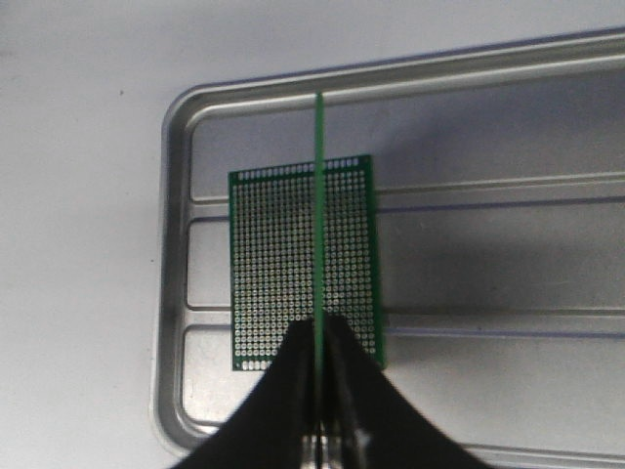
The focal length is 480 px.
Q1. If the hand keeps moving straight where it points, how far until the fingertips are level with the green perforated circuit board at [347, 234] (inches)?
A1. 2.9 in

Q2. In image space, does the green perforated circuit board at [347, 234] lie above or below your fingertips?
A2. Above

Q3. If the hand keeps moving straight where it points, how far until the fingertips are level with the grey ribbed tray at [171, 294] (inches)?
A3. 3.2 in

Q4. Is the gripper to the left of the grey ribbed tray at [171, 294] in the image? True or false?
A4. False

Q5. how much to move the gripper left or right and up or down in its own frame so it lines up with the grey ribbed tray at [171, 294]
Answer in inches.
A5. 2.4 in to the left; 1.1 in down

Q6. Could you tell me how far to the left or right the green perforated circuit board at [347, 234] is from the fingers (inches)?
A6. 0.4 in to the right

